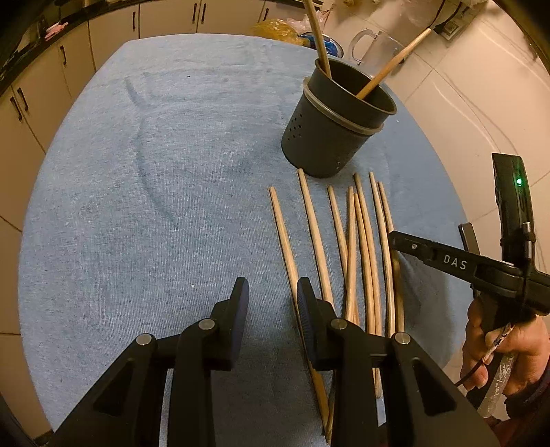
Any idea how far the spot at pixel column 212, row 197 is from the dark perforated holder at pixel column 329, row 134? Roughly is fine.
0.11m
What's the camera's distance to the spot at pixel column 212, row 197? Roughly is fine.
0.17m
The dark perforated holder at pixel column 329, row 134 — depth? Roughly is fine.
0.16m
Relative to the camera, is the spot at pixel column 344, row 256 farther off than the spot at pixel column 144, row 322?
yep
dist the spot at pixel column 385, row 370 to the blue cloth at pixel column 154, row 171? Roughly is fine.
0.21m
what is distance between the spot at pixel column 200, row 326 and the spot at pixel column 152, row 200
Roughly is fine.
0.12m
Estimate depth: the blue cloth at pixel column 154, row 171. Roughly is fine.
0.16m
